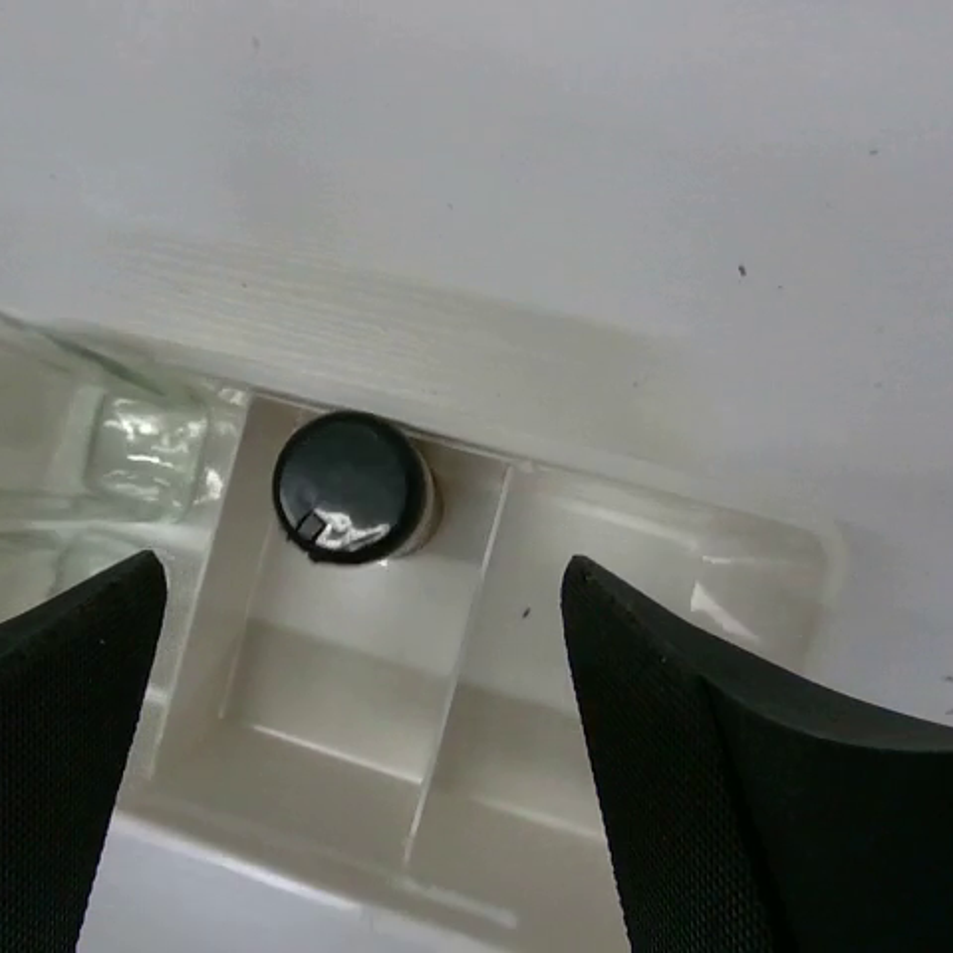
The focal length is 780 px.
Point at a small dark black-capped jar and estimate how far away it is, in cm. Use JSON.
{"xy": [354, 487], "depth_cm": 20.2}
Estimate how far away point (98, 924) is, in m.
0.320
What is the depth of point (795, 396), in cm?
29.2
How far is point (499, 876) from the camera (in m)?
0.251
